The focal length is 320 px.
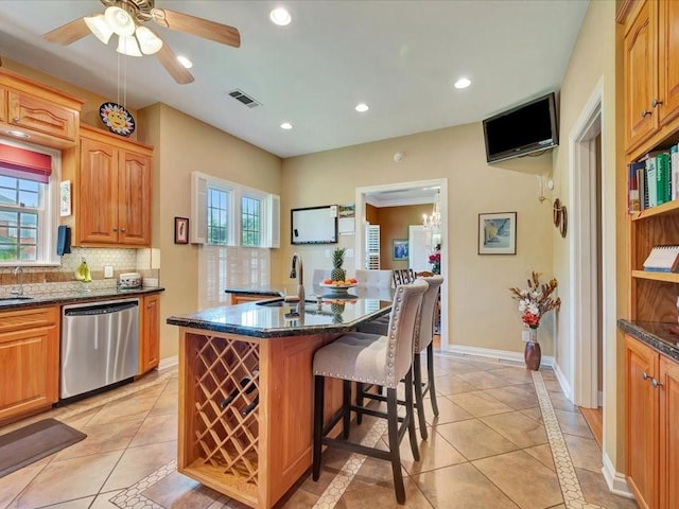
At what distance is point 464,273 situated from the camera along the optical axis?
416 centimetres

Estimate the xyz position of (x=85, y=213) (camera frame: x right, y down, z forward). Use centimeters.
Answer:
(-242, -39, 304)

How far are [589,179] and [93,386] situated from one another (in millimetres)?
4567

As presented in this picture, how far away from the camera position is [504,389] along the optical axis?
2.99 m

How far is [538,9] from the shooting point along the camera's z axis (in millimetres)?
2225

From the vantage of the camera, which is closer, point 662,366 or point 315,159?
point 662,366

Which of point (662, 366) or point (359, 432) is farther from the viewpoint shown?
point (359, 432)

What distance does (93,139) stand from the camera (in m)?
3.11

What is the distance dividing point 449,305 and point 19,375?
4273 millimetres

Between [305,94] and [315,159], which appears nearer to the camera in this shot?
[305,94]

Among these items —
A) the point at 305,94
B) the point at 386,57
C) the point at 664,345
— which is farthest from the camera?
the point at 305,94

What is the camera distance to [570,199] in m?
2.73

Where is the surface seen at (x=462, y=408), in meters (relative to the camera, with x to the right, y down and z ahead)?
(1.01, 1.27, 2.62)

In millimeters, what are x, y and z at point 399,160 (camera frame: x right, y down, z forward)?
(856, -1341, 4559)

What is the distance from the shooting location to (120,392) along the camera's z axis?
2.95 m

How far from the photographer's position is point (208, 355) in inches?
69.4

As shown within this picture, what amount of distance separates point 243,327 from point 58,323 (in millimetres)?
2201

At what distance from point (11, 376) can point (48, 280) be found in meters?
1.00

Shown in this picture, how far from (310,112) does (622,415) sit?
3.80m

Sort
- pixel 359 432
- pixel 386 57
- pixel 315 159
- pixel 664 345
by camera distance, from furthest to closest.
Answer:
pixel 315 159 → pixel 386 57 → pixel 359 432 → pixel 664 345

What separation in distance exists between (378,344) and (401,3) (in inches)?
89.0

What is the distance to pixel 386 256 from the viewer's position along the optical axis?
28.0ft

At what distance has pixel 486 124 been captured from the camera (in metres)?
3.84
